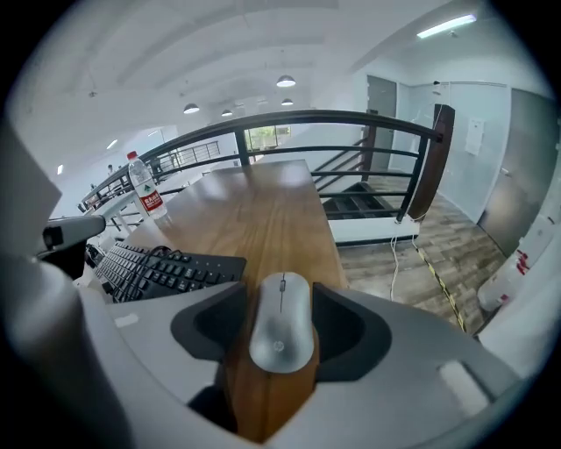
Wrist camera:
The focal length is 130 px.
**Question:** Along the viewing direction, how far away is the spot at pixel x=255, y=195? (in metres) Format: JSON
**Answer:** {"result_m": 0.391}

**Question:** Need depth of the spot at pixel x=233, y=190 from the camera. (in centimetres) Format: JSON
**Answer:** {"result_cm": 45.1}

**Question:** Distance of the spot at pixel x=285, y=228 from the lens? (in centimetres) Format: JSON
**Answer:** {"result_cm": 25.6}

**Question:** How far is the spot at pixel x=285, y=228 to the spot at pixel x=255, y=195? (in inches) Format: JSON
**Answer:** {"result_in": 7.2}

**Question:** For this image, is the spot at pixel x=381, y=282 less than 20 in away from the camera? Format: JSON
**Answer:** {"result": false}

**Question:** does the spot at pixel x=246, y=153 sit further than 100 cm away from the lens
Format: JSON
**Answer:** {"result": false}

